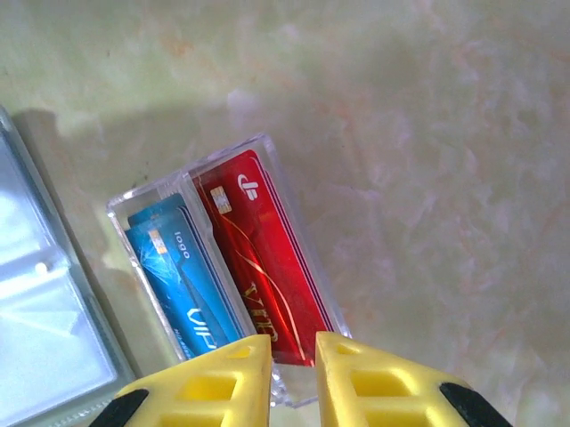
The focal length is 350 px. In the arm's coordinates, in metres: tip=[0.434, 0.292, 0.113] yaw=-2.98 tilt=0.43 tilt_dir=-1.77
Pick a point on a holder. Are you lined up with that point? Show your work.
Holder: pixel (36, 303)
Going straight down, the gripper lands at: (274, 301)
Error right in the image ≈ -0.112 m
Error up in the image ≈ -0.007 m
Image right, in the arm's axes = (cos(yaw), sin(yaw)) = (cos(-2.98), sin(-2.98)) = (-0.987, -0.161)
Image up, in the arm's axes = (-sin(yaw), cos(yaw)) = (0.161, -0.987)
Move = error right × image right + error up × image up = -0.112 × (-0.987, -0.161) + (-0.007) × (0.161, -0.987) = (0.109, 0.025) m
Goal = tip + move = (0.434, 0.292) + (0.109, 0.025) = (0.543, 0.317) m
Length of the move = √(0.109² + 0.025²) = 0.112 m
Lined up (within 0.02 m)? 0.112 ≥ 0.02, so no
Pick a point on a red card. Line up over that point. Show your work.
Red card: pixel (259, 249)
Going straight down, the gripper lands at: (274, 301)
Error right in the image ≈ -0.006 m
Error up in the image ≈ 0.021 m
Image right, in the arm's axes = (cos(yaw), sin(yaw)) = (cos(-2.98), sin(-2.98)) = (-0.987, -0.161)
Image up, in the arm's axes = (-sin(yaw), cos(yaw)) = (0.161, -0.987)
Move = error right × image right + error up × image up = -0.006 × (-0.987, -0.161) + 0.021 × (0.161, -0.987) = (0.009, -0.020) m
Goal = tip + move = (0.434, 0.292) + (0.009, -0.020) = (0.443, 0.272) m
Length of the move = √(0.009² + (-0.020)²) = 0.022 m
Lined up before the move (within 0.02 m)? 0.022 ≥ 0.02, so no
